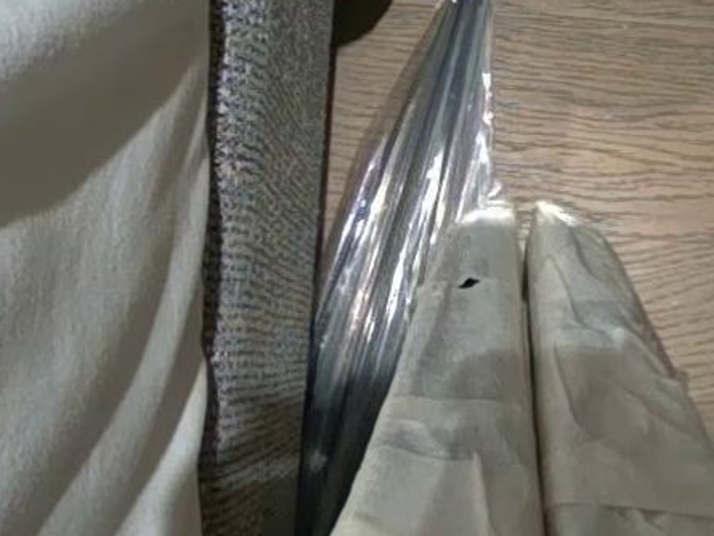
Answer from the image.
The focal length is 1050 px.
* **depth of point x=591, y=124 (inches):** 25
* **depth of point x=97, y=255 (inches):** 8
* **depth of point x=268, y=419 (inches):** 14
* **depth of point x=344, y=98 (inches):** 25
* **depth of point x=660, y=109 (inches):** 25
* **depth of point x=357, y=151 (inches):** 25
